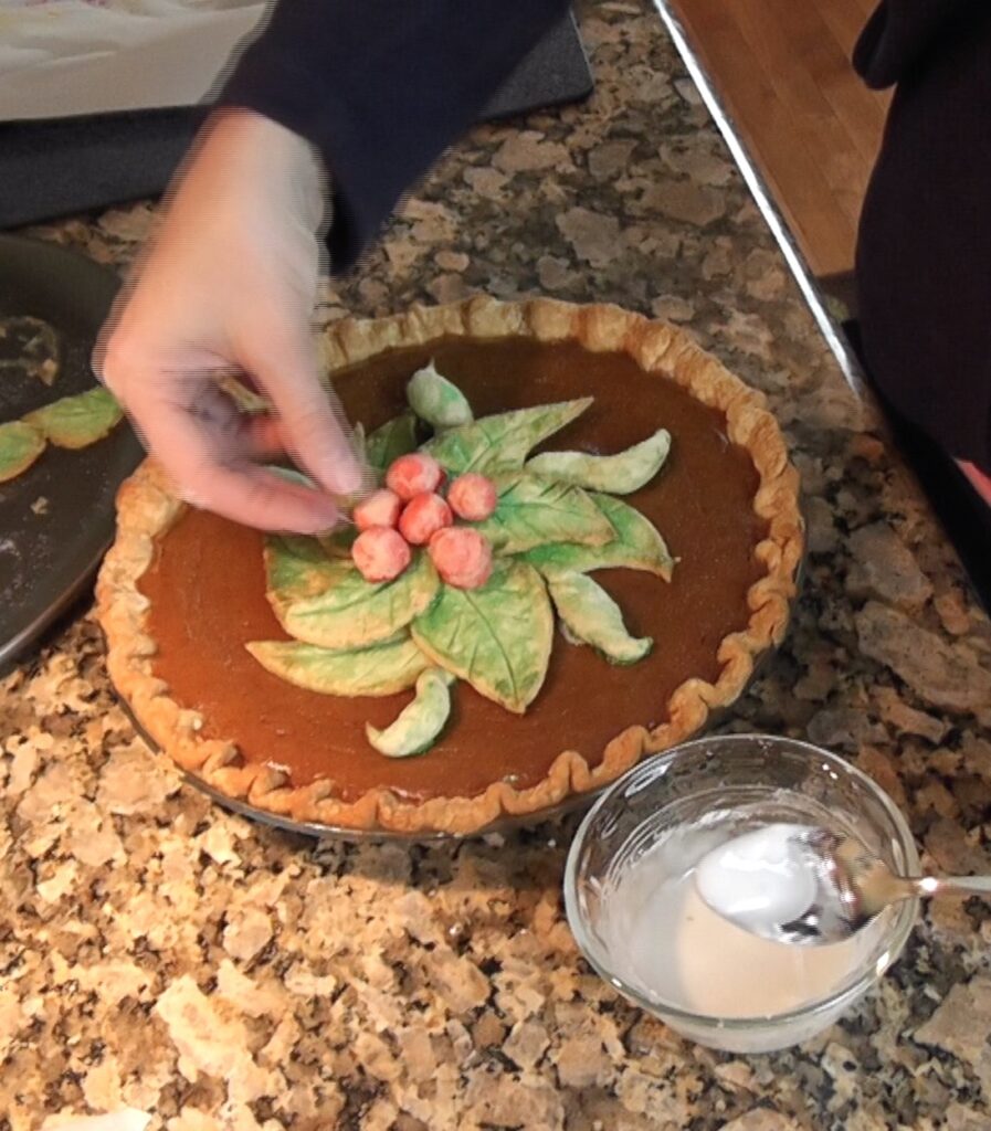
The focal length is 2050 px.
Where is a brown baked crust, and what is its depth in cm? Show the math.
Pixel: (571, 767)
Opposite edges: (136, 716), (787, 451)
Span in the image = √((787 - 136)² + (716 - 451)²) = 703 px
Actual span ≈ 25.0 cm
Depth = focal length × actual span / span in the image = 2050 × 25.0 / 703 = 72.9 cm
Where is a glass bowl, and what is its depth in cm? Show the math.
Pixel: (714, 948)
Opposite edges: (568, 866), (914, 917)
Span in the image = √((914 - 568)² + (917 - 866)²) = 350 px
Actual span ≈ 10.9 cm
Depth = focal length × actual span / span in the image = 2050 × 10.9 / 350 = 63.8 cm
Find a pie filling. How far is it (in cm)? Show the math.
Pixel: (573, 682)
Opposite edges: (176, 700), (755, 483)
Span in the image = √((755 - 176)² + (700 - 483)²) = 618 px
Actual span ≈ 22.0 cm
Depth = focal length × actual span / span in the image = 2050 × 22.0 / 618 = 73.0 cm
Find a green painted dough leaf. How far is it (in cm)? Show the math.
Pixel: (344, 666)
Opposite edges: (244, 646), (423, 668)
Span in the image = √((423 - 244)² + (668 - 646)²) = 180 px
Actual span ≈ 6.3 cm
Depth = focal length × actual span / span in the image = 2050 × 6.3 / 180 = 71.8 cm
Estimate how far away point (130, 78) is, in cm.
93.5
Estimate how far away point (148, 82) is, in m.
0.936
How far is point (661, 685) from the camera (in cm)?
70.2
